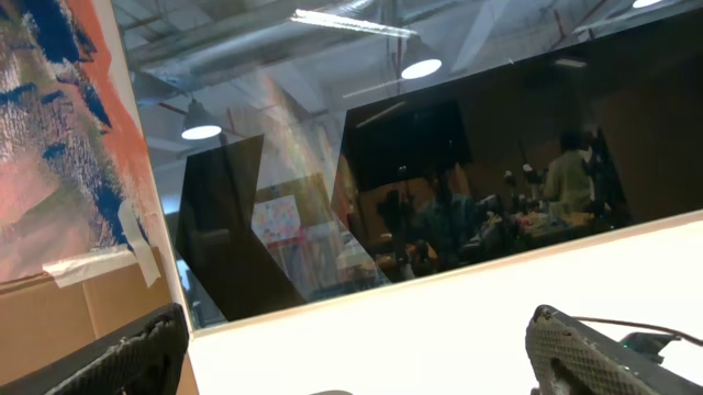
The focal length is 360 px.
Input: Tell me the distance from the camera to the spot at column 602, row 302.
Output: The depth is 29.7 inches.
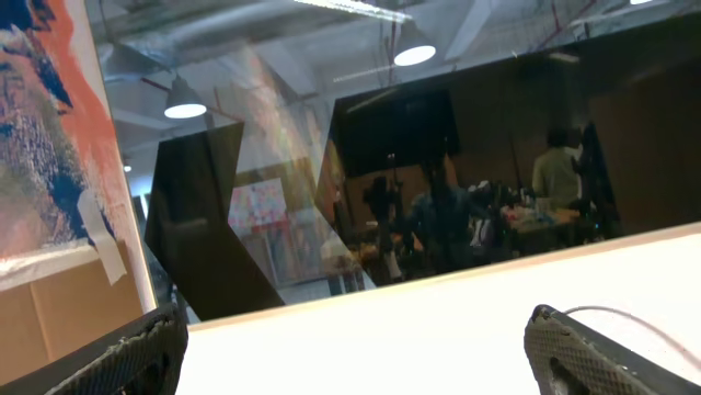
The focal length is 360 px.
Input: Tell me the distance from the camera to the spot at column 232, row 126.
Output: The depth is 30.8 inches.
